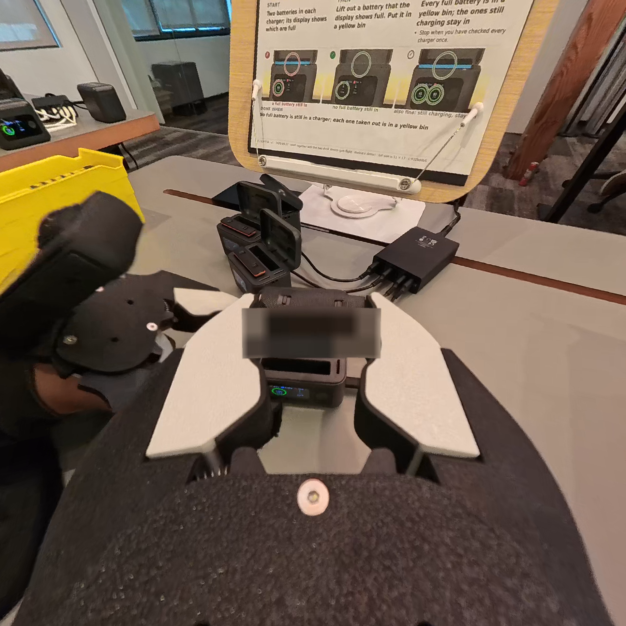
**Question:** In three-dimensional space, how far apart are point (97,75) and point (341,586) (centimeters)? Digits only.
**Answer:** 484.3

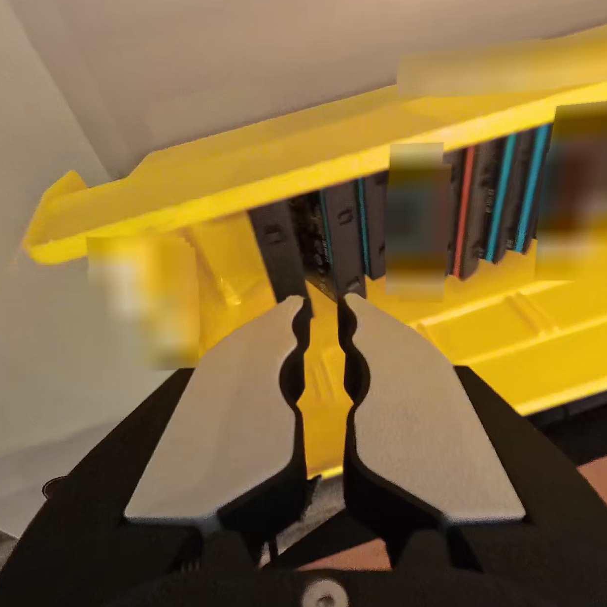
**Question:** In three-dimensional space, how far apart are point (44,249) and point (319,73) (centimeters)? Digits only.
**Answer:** 12.6

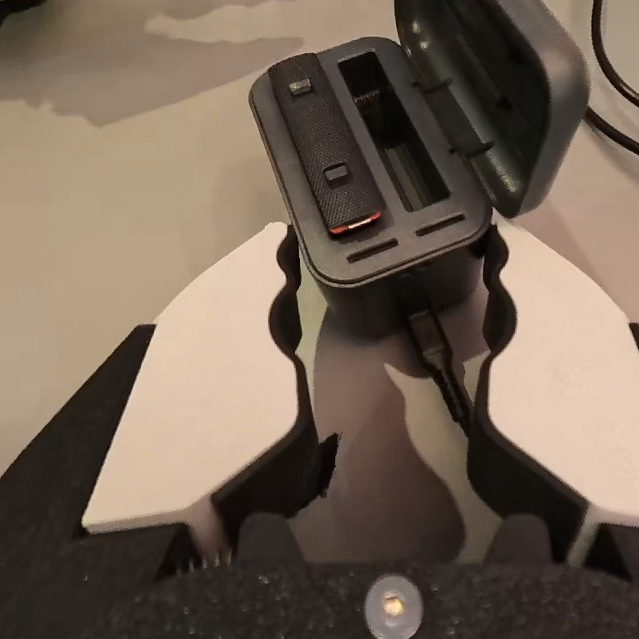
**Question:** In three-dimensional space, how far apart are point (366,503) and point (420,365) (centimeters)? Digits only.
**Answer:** 4.2

